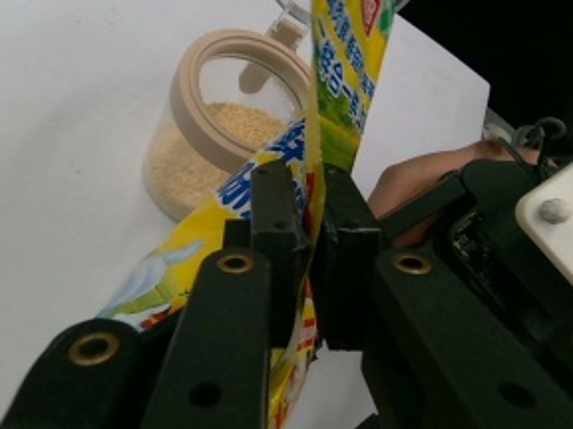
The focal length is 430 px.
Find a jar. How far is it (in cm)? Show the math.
Location: (239, 86)
Edge pixels: (144, 180), (280, 44)
Apparent span = √((280 − 144)² + (180 − 44)²) = 192 px
Actual span ≈ 11.2 cm
Depth = focal length × actual span ÷ apparent span = 430 × 11.2 ÷ 192 = 25.1 cm
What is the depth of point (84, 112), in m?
0.27
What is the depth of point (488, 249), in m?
0.14
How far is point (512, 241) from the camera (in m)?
0.12
